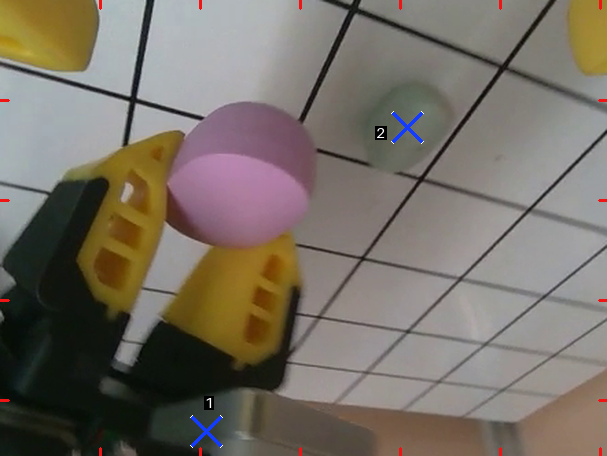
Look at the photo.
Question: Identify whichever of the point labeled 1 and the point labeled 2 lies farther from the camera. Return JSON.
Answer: {"answer": "point labeled 2"}

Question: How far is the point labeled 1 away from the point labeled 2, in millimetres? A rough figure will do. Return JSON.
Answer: {"answer_mm": 253}

